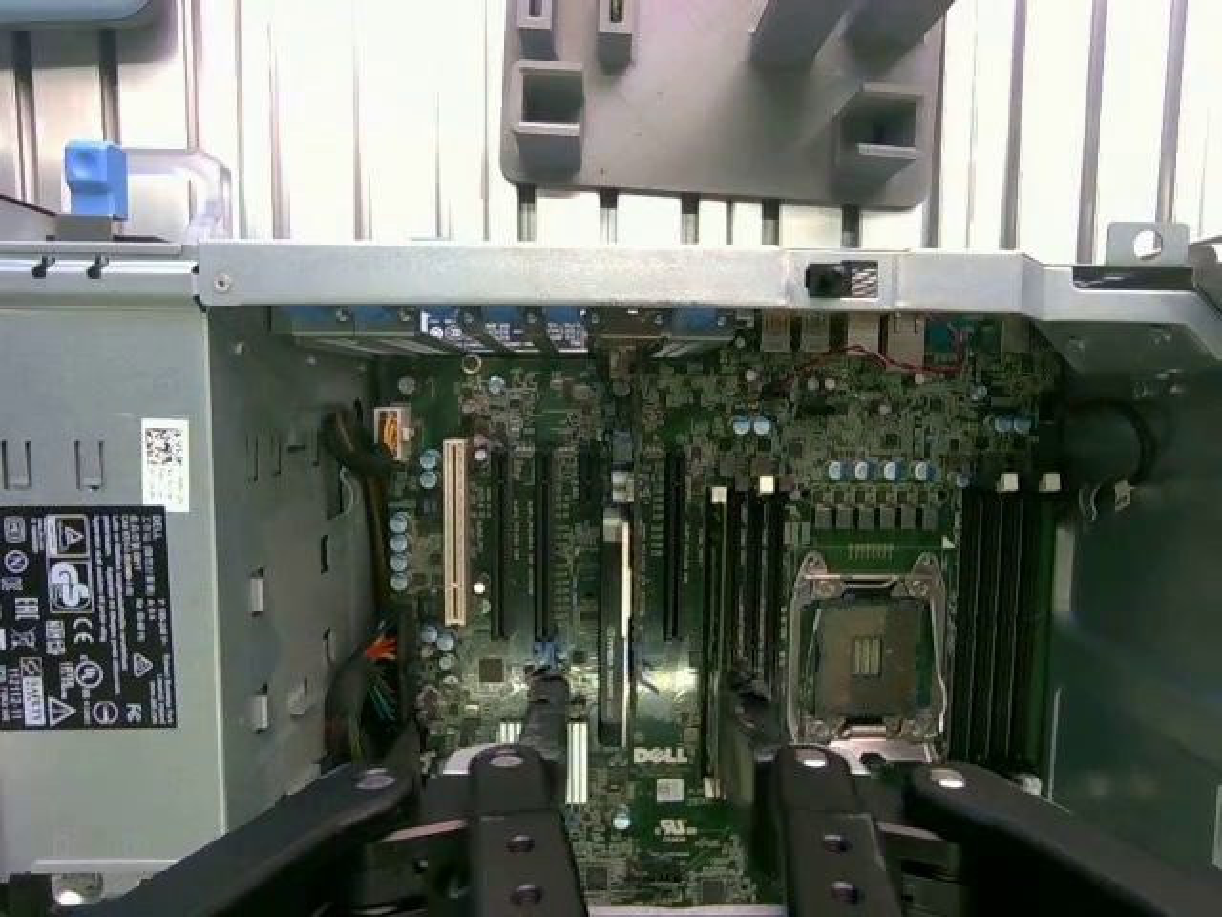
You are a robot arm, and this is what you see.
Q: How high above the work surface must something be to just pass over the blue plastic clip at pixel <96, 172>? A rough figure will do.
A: Roughly 16 centimetres.
